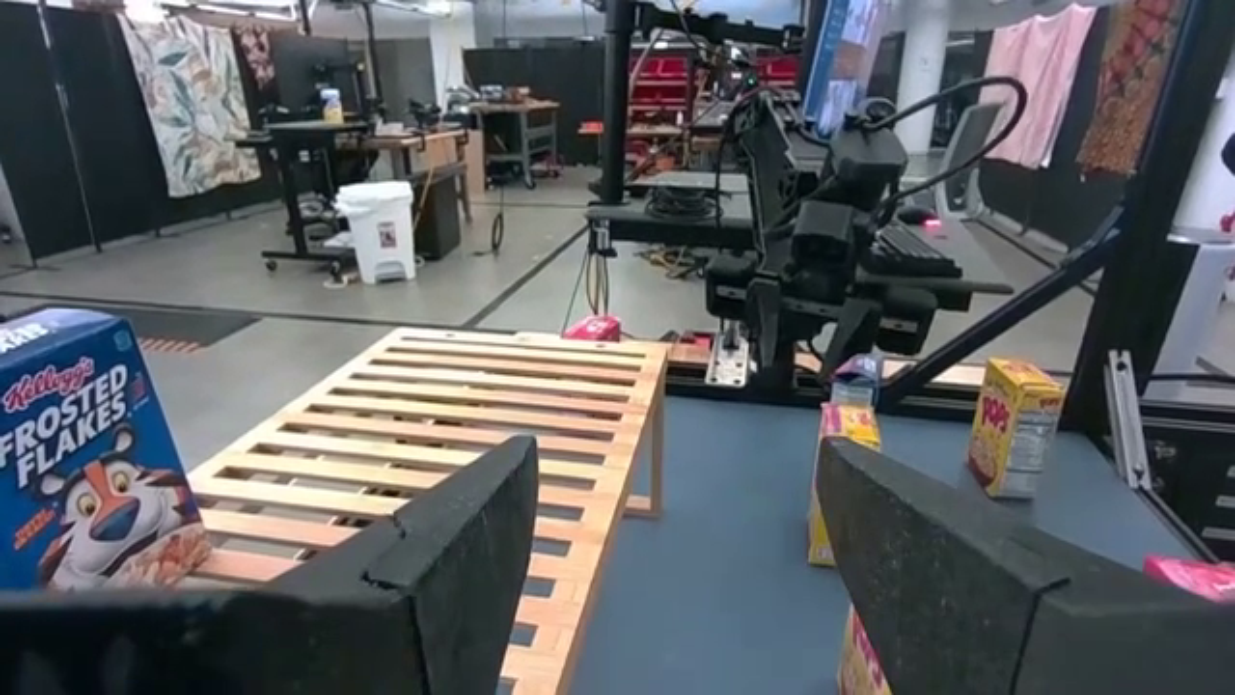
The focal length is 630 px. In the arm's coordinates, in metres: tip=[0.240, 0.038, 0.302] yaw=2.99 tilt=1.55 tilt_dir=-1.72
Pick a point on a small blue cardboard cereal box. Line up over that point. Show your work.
Small blue cardboard cereal box: pixel (101, 518)
Where the gripper would land: below the image
Gap right in the image ≈ -0.217 m
Gap up in the image ≈ 0.108 m
Image right, in the arm's axes = (cos(yaw), sin(yaw)) = (cos(2.99), sin(2.99)) = (-0.989, 0.151)
Image up, in the arm's axes = (-sin(yaw), cos(yaw)) = (-0.151, -0.989)
Move = gap right × image right + gap up × image up = -0.217 × (-0.989, 0.151) + 0.108 × (-0.151, -0.989) = (0.198, -0.140) m
Goal = tip + move = (0.240, 0.038) + (0.198, -0.140) = (0.438, -0.102) m
Length of the move = √(0.198² + (-0.140)²) = 0.242 m
Lined up already (within 0.02 m)? 0.242 ≥ 0.02, so no
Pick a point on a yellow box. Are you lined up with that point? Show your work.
Yellow box: pixel (846, 421)
Where the gripper would land: below the image
Gap right in the image ≈ 0.170 m
Gap up in the image ≈ 0.361 m
Image right, in the arm's axes = (cos(yaw), sin(yaw)) = (cos(2.99), sin(2.99)) = (-0.989, 0.151)
Image up, in the arm's axes = (-sin(yaw), cos(yaw)) = (-0.151, -0.989)
Move = gap right × image right + gap up × image up = 0.170 × (-0.989, 0.151) + 0.361 × (-0.151, -0.989) = (-0.223, -0.331) m
Goal = tip + move = (0.240, 0.038) + (-0.223, -0.331) = (0.017, -0.293) m
Length of the move = √((-0.223)² + (-0.331)²) = 0.399 m
Lined up (within 0.02 m)? 0.399 ≥ 0.02, so no
